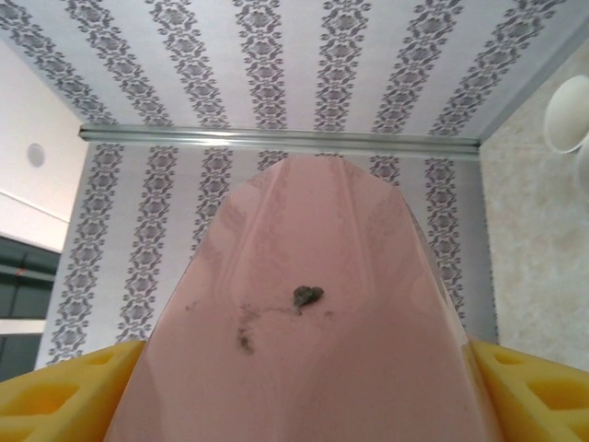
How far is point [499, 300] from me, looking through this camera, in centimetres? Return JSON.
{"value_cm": 70.0}
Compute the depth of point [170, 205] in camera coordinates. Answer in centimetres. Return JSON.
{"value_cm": 84.6}
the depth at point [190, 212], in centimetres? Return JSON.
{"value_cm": 84.1}
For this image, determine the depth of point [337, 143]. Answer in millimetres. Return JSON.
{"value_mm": 871}
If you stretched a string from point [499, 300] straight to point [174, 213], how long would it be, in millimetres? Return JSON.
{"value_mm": 715}
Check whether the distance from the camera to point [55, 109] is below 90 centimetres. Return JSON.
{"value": false}
